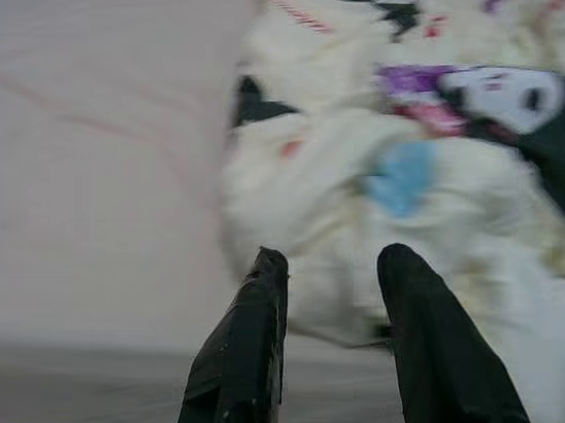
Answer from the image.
The camera's distance to the surface at 534,30 comes out to 0.683 meters.
Seen from the camera, of the surface at 469,338 and the surface at 467,215 the further one is the surface at 467,215.
The surface at 466,12 lies at roughly 0.724 meters from the camera.
Along the camera's viewing axis, the surface at 456,266 is 0.316 meters out.
In camera coordinates, the surface at 350,110 has a depth of 0.401 meters.
